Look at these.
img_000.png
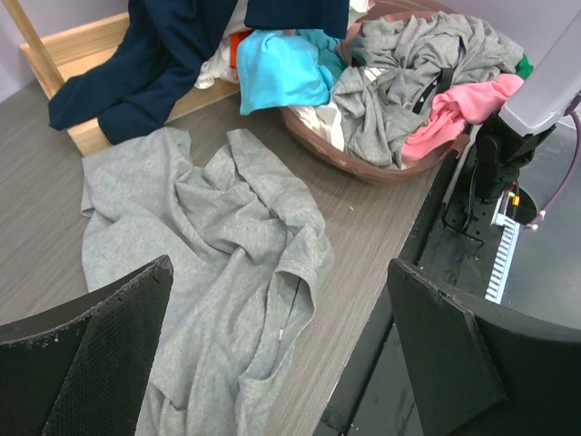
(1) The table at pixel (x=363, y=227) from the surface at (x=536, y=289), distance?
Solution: 0.274 meters.
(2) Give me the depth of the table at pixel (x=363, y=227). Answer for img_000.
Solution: 0.553 meters.
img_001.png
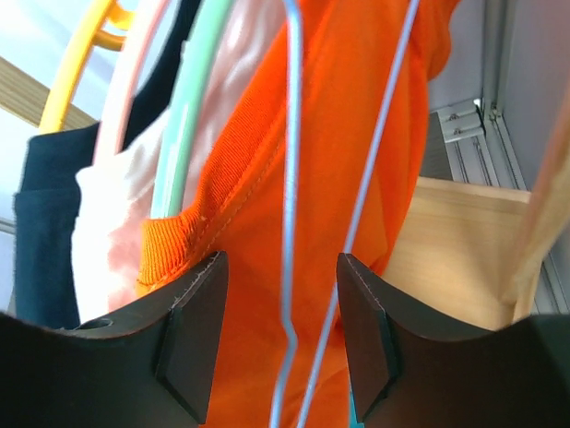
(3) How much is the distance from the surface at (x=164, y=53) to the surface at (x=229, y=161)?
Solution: 0.097 meters.
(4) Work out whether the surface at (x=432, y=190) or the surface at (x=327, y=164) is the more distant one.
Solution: The surface at (x=432, y=190).
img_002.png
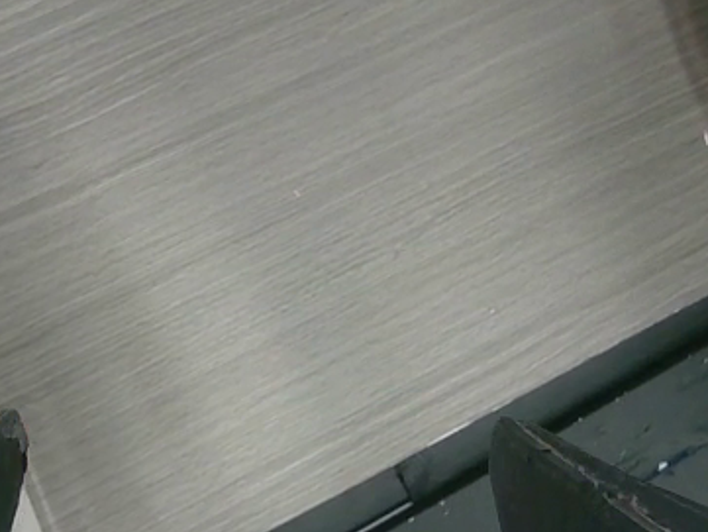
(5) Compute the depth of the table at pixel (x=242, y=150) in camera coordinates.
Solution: 0.451 meters.
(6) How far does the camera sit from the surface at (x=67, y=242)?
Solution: 0.419 meters.
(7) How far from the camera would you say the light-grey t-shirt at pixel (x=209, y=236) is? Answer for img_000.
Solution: 0.497 meters.
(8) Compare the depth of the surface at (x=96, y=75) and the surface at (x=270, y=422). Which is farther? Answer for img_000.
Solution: The surface at (x=96, y=75).
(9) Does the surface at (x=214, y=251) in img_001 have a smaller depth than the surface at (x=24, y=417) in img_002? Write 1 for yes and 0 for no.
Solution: 1
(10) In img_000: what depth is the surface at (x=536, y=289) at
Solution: 0.529 meters.
